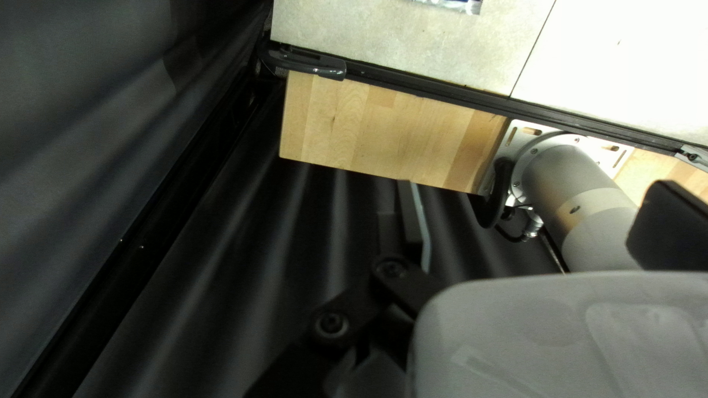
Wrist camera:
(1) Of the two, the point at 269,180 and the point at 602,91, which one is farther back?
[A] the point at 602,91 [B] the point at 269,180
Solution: B
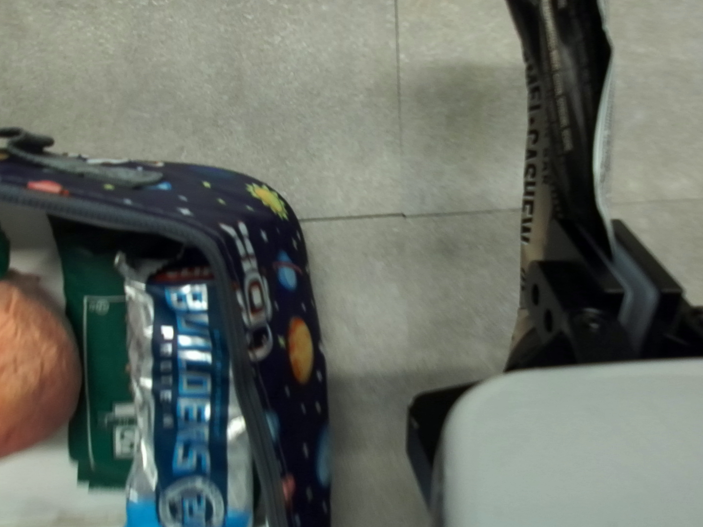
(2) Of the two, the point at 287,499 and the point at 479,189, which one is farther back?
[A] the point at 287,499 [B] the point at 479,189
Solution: B
